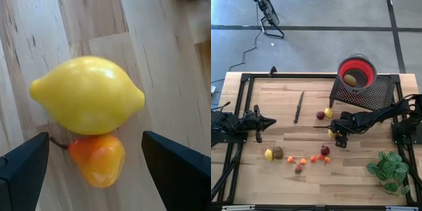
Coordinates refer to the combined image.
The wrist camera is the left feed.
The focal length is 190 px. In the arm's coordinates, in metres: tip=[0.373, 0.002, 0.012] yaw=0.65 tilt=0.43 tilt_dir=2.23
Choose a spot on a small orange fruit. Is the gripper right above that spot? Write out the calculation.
Small orange fruit: at (96, 158)
Going straight down, the gripper lands at: (99, 138)
Gap right in the image: about -0.002 m
Gap up in the image: about -0.011 m
Image right, in the arm's axes = (cos(yaw), sin(yaw)) = (cos(0.65), sin(0.65)) = (0.796, 0.605)
Image up, in the arm's axes = (-sin(yaw), cos(yaw)) = (-0.605, 0.796)
Move = gap right * image right + gap up * image up = -0.002 * (0.796, 0.605) + (-0.011) * (-0.605, 0.796) = (0.005, -0.010) m
Goal = tip + move = (0.373, 0.002) + (0.005, -0.010) = (0.378, -0.008) m
Distance to move = sqrt(0.005^2 + (-0.010)^2) = 0.011 m
Lined up (within 0.02 m)? 0.011 < 0.02, so yes
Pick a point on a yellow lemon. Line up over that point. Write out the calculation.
Yellow lemon: at (87, 95)
Going straight down, the gripper lands at: (99, 138)
Gap right in the image: about -0.007 m
Gap up in the image: about 0.023 m
Image right, in the arm's axes = (cos(yaw), sin(yaw)) = (cos(0.65), sin(0.65)) = (0.796, 0.605)
Image up, in the arm's axes = (-sin(yaw), cos(yaw)) = (-0.605, 0.796)
Move = gap right * image right + gap up * image up = -0.007 * (0.796, 0.605) + 0.023 * (-0.605, 0.796) = (-0.019, 0.014) m
Goal = tip + move = (0.373, 0.002) + (-0.019, 0.014) = (0.354, 0.016) m
Distance to move = sqrt((-0.019)^2 + 0.014^2) = 0.024 m
Lined up to begin with (within 0.02 m)? 0.024 >= 0.02, so no
